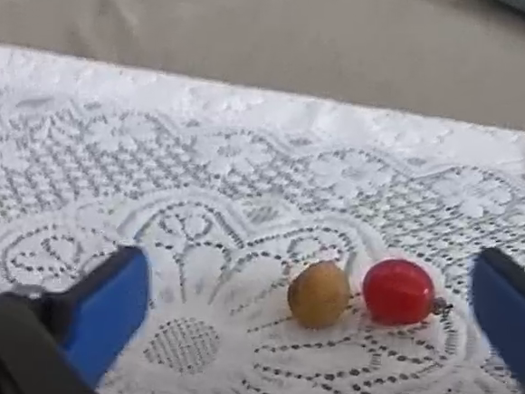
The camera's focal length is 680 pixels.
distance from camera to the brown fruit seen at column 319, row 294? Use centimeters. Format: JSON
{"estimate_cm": 27.1}
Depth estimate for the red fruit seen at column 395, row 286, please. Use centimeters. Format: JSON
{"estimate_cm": 27.7}
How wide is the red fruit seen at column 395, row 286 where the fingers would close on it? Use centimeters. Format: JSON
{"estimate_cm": 3.0}
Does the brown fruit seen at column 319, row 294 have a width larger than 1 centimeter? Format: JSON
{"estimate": true}
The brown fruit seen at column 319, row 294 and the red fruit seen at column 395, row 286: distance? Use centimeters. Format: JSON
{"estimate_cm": 3.2}
